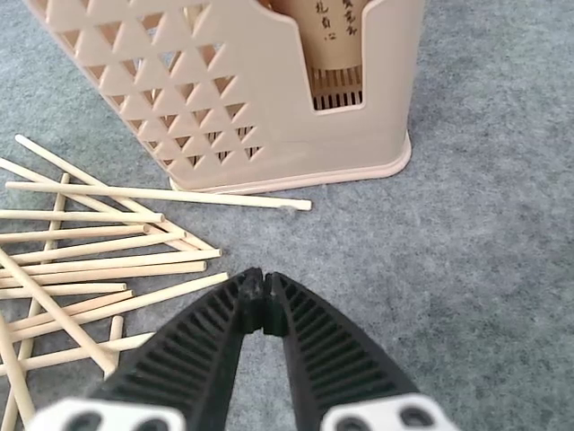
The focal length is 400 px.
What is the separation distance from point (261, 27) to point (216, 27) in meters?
0.016

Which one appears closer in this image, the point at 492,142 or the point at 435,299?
the point at 435,299

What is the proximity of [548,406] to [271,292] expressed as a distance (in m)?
0.128

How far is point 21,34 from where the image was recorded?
37.5cm

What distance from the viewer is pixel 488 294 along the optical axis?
0.188m

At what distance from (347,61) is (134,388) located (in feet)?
0.481

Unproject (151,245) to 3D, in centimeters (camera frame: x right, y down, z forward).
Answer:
(-8.3, 1.7, 23.3)

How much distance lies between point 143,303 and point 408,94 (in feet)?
0.551

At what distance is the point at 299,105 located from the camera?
0.596 feet

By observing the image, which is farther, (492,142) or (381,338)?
(492,142)

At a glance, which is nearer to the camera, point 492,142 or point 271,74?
point 271,74

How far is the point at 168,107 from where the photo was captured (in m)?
0.179

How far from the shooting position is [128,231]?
0.759 feet

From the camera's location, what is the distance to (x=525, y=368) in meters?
0.170

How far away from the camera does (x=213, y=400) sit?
0.275 feet

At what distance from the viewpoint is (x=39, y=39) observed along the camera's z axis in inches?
14.33

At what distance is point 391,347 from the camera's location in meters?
0.183

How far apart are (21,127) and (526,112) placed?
1.140ft

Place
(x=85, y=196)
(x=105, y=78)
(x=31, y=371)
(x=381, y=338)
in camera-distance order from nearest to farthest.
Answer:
(x=105, y=78)
(x=381, y=338)
(x=31, y=371)
(x=85, y=196)

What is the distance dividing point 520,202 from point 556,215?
0.66 inches

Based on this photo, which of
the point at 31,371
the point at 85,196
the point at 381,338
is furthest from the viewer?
the point at 85,196

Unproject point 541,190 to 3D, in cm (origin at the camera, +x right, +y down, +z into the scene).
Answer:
(12.6, -1.3, 20.8)

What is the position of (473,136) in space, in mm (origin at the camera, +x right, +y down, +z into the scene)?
(102, -45, 232)
